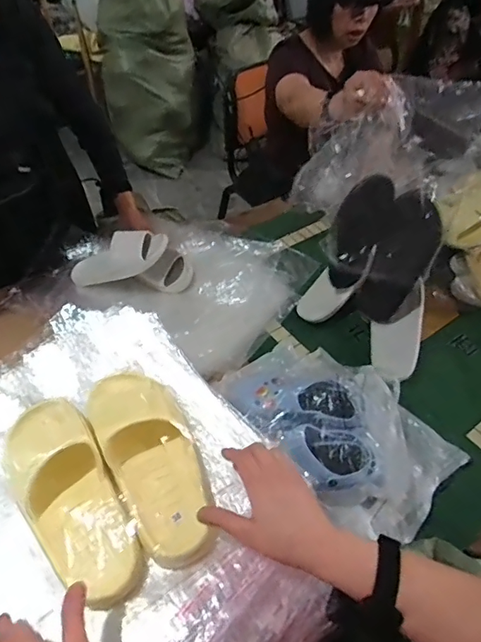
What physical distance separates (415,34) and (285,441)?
2.441m

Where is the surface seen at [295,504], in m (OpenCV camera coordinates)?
(0.058, 0.190, 0.498)

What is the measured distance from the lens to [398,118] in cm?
93.0

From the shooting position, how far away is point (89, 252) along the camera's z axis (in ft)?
4.174

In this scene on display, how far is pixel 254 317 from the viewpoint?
112.6 centimetres

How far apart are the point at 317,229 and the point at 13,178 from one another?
31.99 inches

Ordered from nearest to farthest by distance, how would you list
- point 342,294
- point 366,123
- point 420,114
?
point 366,123, point 342,294, point 420,114

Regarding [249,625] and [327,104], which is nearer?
[249,625]

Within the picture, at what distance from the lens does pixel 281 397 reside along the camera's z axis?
0.879m

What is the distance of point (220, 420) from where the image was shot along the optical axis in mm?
627

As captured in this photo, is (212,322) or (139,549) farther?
(212,322)

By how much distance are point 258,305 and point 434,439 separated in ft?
1.571

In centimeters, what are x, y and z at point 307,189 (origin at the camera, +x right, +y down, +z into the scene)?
(18.5, -36.2, 131.9)

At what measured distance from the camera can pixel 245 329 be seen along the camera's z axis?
110.3cm

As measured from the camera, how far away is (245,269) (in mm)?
1175

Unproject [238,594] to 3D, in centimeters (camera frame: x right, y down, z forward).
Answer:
(-0.2, 28.8, 50.5)

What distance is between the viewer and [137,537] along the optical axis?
509mm

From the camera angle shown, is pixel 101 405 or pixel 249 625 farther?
pixel 101 405

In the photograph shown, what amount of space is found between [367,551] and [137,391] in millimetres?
310

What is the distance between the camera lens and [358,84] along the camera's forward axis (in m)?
0.892

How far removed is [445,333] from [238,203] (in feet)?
6.311

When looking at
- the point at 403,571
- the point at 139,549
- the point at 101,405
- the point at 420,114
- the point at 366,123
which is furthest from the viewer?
the point at 420,114

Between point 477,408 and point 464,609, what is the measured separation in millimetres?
721
